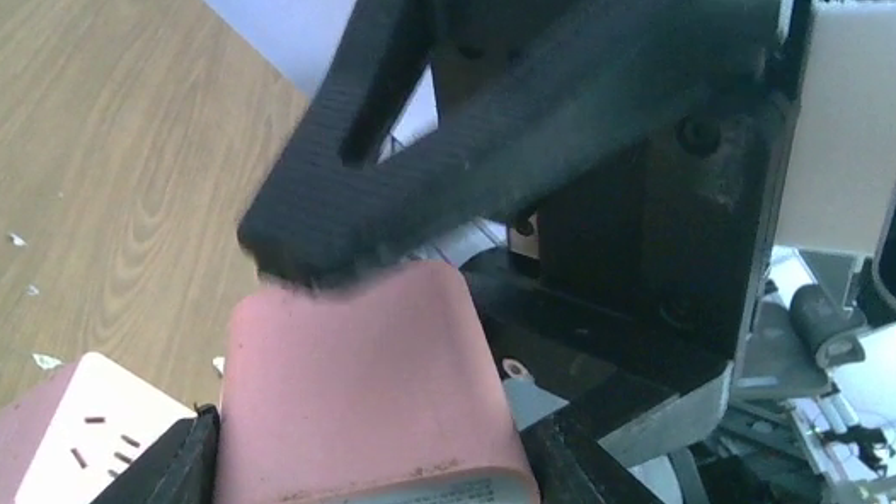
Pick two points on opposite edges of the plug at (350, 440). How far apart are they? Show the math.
Actual size: about 3.8 cm
Edge pixels: (217, 469), (508, 407)
Size in the image = sqrt((508 - 217)^2 + (469 - 407)^2) = 298 px
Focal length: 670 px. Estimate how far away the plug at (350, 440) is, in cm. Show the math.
Distance = focal length * actual size / size in the image = 670 * 3.8 / 298 = 8.5 cm
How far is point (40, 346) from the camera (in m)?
0.309
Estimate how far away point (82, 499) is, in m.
0.201
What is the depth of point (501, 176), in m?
0.078
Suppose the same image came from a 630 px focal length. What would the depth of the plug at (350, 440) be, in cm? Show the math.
Distance = focal length * actual size / size in the image = 630 * 3.8 / 298 = 8.0 cm
